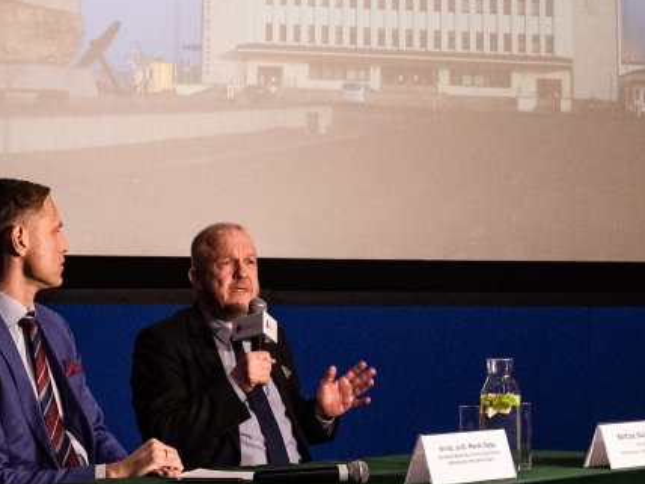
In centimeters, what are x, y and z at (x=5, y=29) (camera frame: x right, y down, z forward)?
(-104, -70, 459)

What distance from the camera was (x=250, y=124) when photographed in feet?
16.2

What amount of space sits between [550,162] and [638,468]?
2704 mm

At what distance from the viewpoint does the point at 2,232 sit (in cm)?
292

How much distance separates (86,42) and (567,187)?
1.88 metres

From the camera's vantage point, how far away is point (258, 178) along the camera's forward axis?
4924mm

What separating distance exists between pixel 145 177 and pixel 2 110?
1.76ft

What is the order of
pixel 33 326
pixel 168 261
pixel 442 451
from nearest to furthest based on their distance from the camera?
1. pixel 442 451
2. pixel 33 326
3. pixel 168 261

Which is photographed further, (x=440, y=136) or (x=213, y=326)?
(x=440, y=136)

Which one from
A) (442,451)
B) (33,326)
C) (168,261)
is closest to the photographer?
(442,451)

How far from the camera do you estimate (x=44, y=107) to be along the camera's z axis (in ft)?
15.2

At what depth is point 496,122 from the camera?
209 inches

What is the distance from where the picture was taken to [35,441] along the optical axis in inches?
112

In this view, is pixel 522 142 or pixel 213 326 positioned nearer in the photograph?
pixel 213 326

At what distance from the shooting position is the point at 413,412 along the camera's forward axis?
515 cm

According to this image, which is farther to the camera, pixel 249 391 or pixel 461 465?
pixel 249 391

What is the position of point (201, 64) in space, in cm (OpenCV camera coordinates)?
(-41, -61, 486)

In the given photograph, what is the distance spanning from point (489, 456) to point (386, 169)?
267 centimetres

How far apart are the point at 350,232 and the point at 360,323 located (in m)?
0.32

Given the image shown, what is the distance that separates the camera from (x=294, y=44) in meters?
5.02

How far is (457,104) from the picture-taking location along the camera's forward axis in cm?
526

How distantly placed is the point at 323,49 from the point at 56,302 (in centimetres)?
132

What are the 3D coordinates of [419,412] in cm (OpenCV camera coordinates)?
(35, 61, 516)
